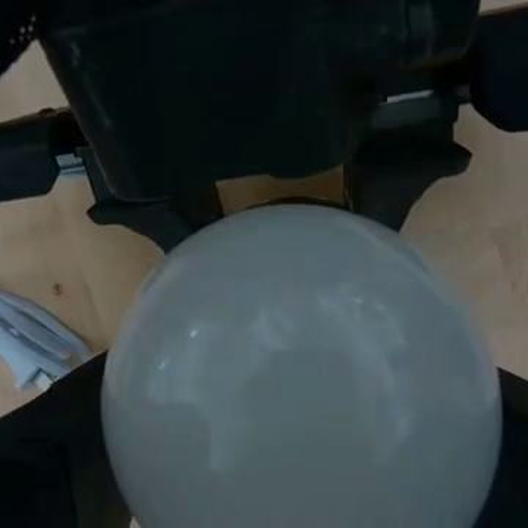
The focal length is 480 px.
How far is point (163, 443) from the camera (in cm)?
6.4
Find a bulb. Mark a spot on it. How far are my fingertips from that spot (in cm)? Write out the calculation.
Where the fingertips would meet: at (282, 351), depth ≈ 11.0 cm
Bulb: at (301, 411), depth ≈ 6.1 cm
Forward = object depth - fingertip depth = 6.1 - 11.0 = -4.9 cm
Right of the fingertips ≈ -0.2 cm
Down from the fingertips ≈ -0.1 cm
Straight-line distance = sqrt(forward^2 + right^2 + down^2) = sqrt((-4.9)^2 + (-0.2)^2 + (-0.1)^2) = 4.9 cm
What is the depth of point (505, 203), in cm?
19.2
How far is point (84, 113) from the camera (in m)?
0.081
